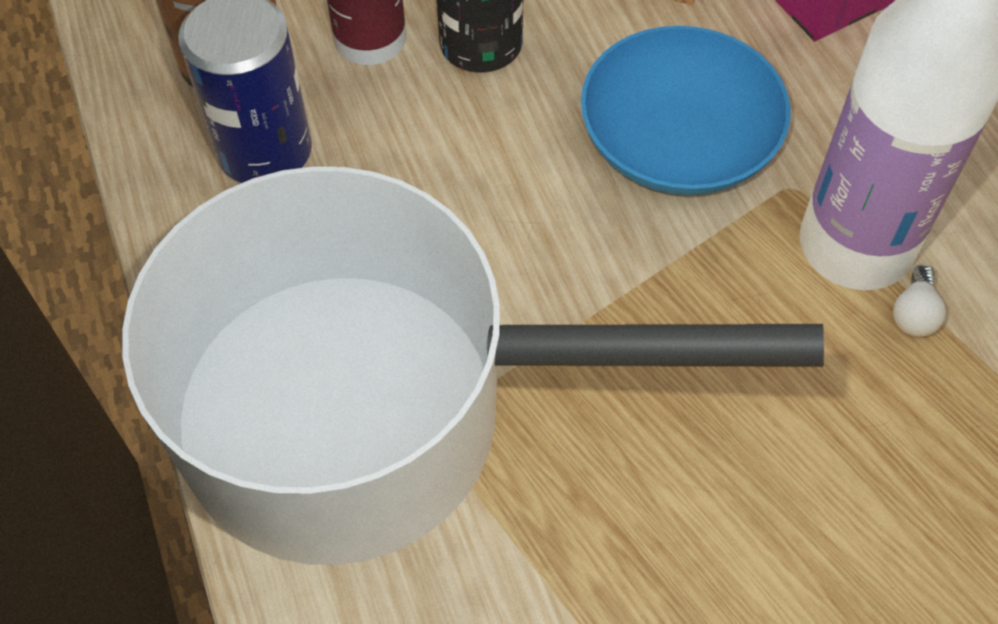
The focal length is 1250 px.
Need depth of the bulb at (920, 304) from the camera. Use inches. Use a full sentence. The image puts the bulb at (920, 304) at a depth of 30.1 inches.
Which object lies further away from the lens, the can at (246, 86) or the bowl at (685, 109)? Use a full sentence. Ranking the can at (246, 86) and the bowl at (685, 109) by depth, the farther comes out as the bowl.
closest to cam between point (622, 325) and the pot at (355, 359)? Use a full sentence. Comparing how far point (622, 325) and the pot at (355, 359) are from the camera, the nearer is point (622, 325).
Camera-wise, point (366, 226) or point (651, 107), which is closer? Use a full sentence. In this photo, of point (366, 226) and point (651, 107), the one closer to the camera is point (366, 226).
